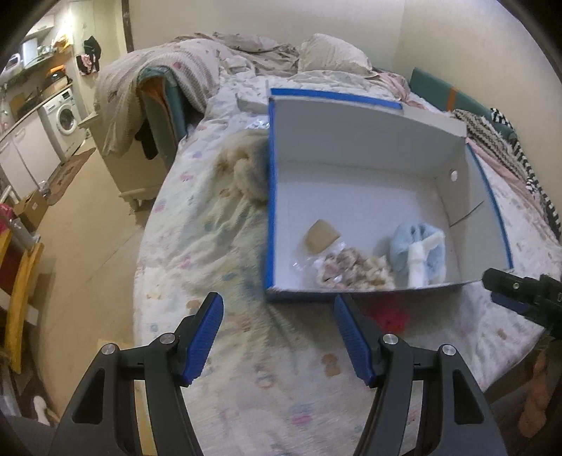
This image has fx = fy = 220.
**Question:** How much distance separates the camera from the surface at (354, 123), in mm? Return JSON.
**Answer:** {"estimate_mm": 259}

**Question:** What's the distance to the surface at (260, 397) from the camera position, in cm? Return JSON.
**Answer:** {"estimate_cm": 18.3}

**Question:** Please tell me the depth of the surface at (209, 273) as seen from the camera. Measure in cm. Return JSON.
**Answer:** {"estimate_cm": 26.7}

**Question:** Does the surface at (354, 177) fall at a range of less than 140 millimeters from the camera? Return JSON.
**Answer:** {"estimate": false}

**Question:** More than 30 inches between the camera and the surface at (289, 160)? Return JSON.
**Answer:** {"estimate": false}

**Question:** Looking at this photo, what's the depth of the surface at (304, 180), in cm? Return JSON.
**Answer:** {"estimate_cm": 33.0}

